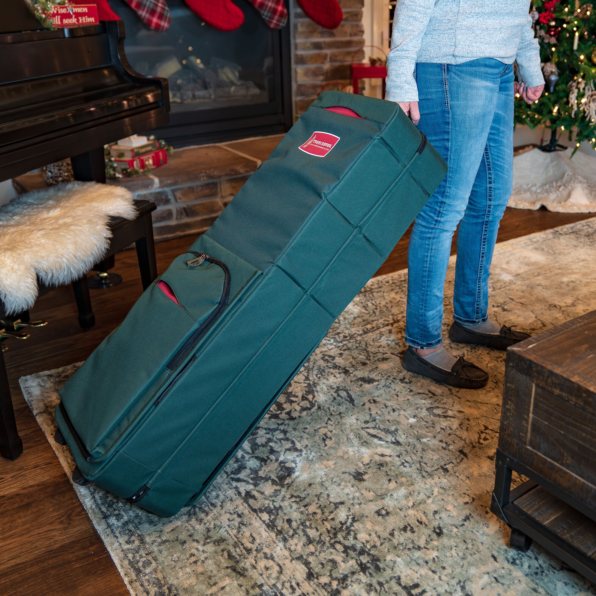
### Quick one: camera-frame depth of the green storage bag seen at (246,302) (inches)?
86.2 in

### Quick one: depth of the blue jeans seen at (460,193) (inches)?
102.6 in

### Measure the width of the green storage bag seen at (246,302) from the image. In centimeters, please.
38.9 cm

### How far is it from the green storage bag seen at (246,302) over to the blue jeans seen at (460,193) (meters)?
0.772 m

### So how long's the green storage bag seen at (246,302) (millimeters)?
1153 mm

